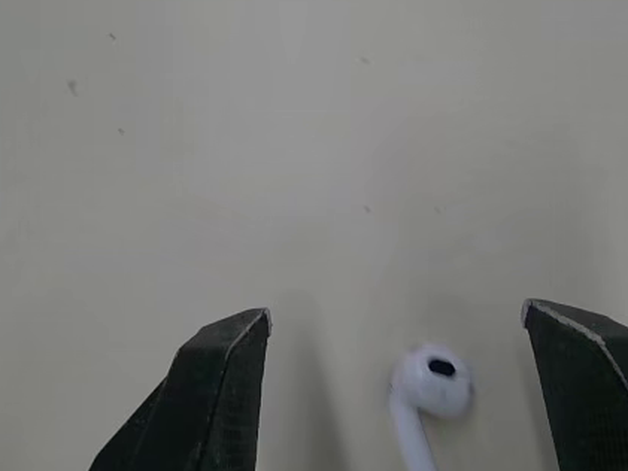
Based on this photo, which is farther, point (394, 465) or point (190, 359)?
point (394, 465)

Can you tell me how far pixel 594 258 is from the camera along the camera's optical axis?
12.2cm

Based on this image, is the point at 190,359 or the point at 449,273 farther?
the point at 449,273

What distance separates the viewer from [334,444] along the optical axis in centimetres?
11.9

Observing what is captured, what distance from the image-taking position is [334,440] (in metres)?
0.119

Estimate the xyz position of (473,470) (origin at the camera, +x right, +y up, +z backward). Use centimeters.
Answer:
(3.2, -4.8, -11.4)

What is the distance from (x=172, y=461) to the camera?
0.063m

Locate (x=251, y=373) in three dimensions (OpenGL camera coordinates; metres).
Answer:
(-0.010, -0.021, -0.090)

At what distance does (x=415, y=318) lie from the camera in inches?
4.80

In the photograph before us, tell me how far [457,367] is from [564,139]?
0.057 m

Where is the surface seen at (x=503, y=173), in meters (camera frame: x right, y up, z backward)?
(0.042, 0.014, -0.127)

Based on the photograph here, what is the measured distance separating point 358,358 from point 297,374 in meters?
0.013

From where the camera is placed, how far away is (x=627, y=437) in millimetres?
65

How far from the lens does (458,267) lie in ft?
0.405

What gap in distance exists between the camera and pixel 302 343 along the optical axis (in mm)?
123

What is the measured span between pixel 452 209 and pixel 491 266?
0.015m

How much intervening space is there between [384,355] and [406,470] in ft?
0.078

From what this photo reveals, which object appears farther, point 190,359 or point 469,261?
point 469,261

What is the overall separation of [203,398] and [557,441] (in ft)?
0.185

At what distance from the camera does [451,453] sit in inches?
4.55
